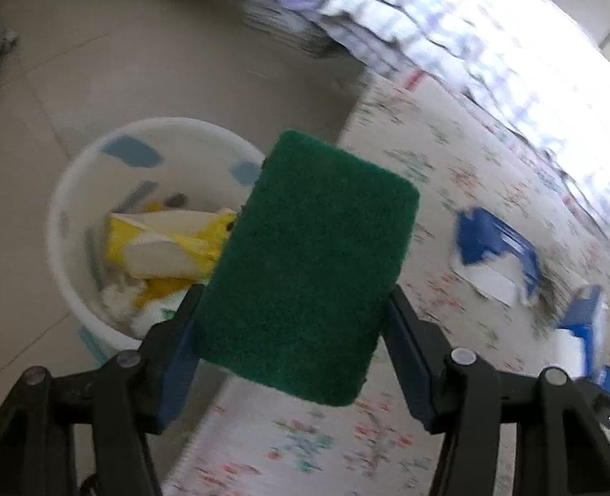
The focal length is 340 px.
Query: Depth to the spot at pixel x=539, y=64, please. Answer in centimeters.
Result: Approx. 34.1 cm.
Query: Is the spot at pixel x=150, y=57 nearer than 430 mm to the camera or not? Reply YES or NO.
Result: NO.
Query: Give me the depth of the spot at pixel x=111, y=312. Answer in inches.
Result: Approx. 10.8 in.
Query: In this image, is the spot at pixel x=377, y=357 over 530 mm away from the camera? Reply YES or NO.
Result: NO.
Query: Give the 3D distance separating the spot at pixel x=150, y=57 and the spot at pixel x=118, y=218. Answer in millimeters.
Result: Approx. 594 mm.
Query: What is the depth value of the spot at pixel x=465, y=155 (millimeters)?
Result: Approx. 347 mm.
